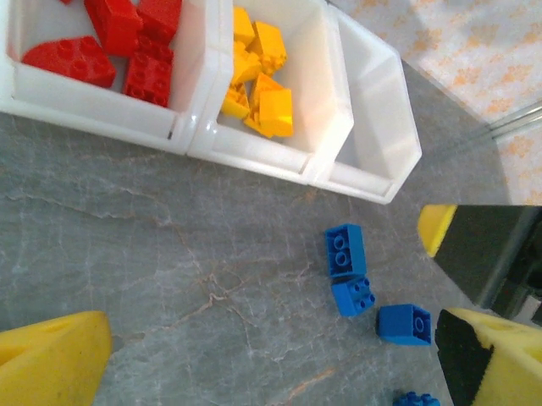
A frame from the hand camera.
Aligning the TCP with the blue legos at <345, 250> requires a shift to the right.
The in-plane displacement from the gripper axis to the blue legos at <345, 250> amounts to 2.8in to the right and 4.3in down.
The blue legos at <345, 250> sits 12.7in from the camera.
